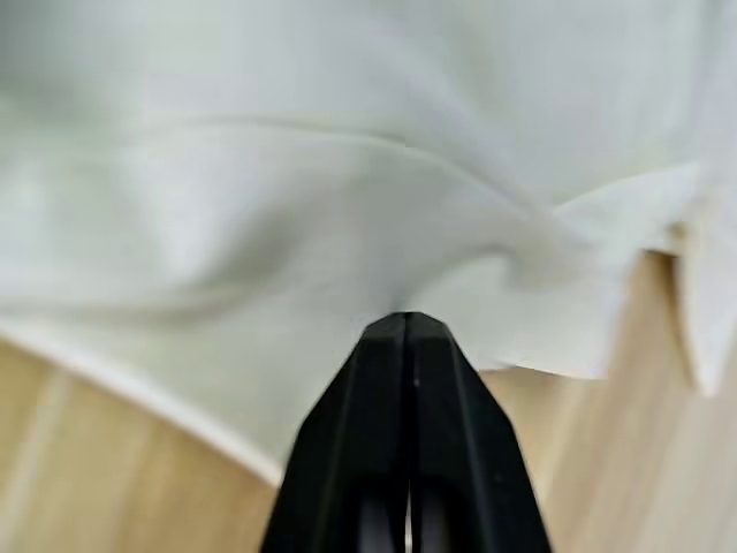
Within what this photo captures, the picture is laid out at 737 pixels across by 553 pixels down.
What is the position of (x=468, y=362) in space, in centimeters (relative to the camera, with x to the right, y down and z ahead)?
(1.8, 1.3, 6.8)

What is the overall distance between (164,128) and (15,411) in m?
0.078

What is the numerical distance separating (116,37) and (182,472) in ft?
0.370

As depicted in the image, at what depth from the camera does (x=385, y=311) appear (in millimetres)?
97

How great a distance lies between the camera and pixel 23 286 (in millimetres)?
84

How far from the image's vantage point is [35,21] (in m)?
0.080

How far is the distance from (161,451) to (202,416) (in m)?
0.015

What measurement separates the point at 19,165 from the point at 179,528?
0.337 ft

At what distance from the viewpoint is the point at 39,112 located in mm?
85

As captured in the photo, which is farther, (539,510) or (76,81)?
(76,81)

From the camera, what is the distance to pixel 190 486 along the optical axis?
9.6 cm

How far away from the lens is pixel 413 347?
0.230 feet

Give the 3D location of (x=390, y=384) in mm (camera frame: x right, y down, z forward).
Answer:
(2, 16, 63)

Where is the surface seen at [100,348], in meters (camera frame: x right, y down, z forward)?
(-0.069, 0.013, 0.087)

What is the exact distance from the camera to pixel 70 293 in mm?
86

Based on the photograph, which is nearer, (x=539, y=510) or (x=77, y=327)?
(x=539, y=510)

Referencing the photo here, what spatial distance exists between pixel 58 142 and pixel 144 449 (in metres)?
0.081

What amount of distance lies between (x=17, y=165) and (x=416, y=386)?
0.361 feet

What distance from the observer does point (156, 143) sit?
89 millimetres

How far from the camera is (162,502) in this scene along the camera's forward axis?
0.309 feet
